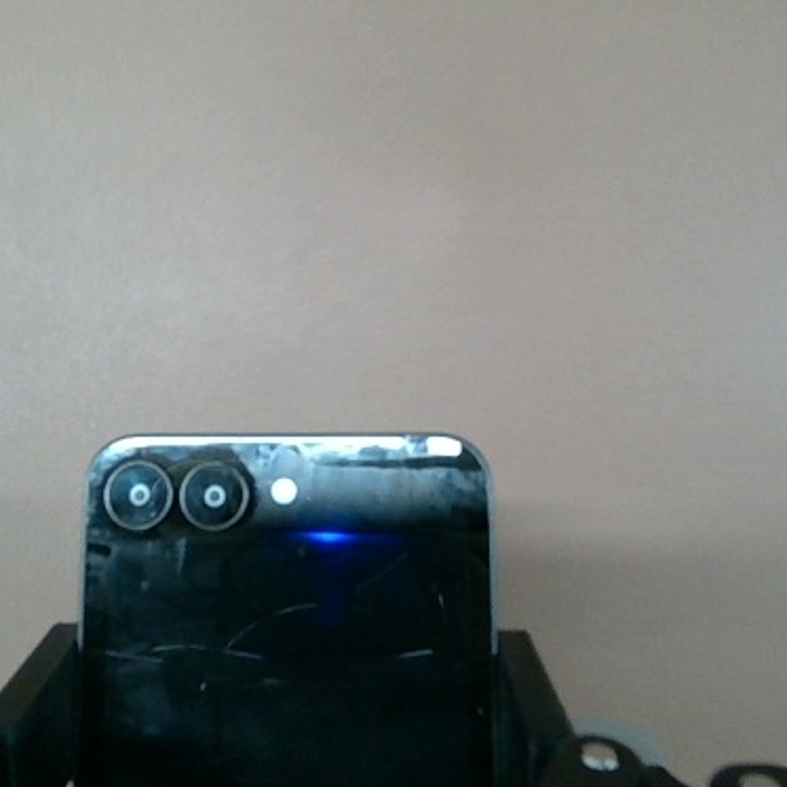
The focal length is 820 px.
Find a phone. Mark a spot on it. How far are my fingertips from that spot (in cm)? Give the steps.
Where the fingertips would meet: pixel (297, 661), depth ≈ 16.4 cm
Phone: pixel (288, 625), depth ≈ 14.9 cm
Forward = object depth − fingertip depth = 14.9 − 16.4 = -1.5 cm
Right of the fingertips ≈ -0.1 cm
Down from the fingertips ≈ -1.2 cm
Distance = √(forward² + right² + down²) = √((-1.5)² + (-0.1)² + (-1.2)²) = 1.9 cm
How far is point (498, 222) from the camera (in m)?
0.291
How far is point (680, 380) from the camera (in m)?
0.291
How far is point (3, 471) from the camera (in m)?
0.275
